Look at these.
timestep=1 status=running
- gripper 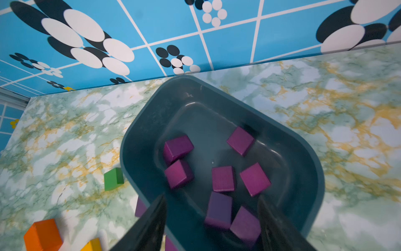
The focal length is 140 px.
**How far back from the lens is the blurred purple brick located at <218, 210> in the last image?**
approximately 0.177 m

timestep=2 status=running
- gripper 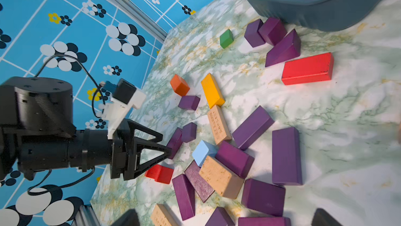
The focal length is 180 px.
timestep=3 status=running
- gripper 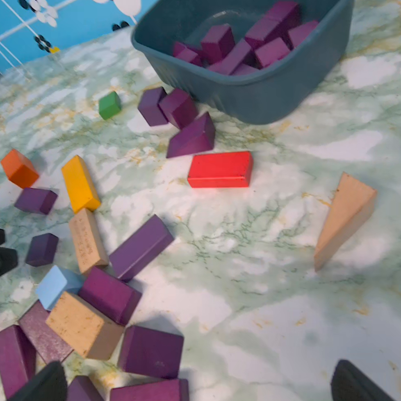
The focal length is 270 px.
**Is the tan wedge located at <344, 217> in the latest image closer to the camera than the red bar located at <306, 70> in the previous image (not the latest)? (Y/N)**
Y

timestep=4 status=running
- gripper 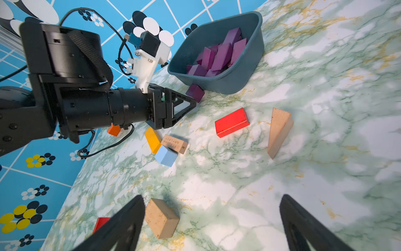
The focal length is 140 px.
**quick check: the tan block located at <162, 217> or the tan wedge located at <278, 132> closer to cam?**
the tan wedge

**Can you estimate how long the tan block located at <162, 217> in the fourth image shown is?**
approximately 0.063 m

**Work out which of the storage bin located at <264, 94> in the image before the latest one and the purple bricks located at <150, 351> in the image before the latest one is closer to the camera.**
the purple bricks

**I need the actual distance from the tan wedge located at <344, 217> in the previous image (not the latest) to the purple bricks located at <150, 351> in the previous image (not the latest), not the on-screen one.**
approximately 0.161 m

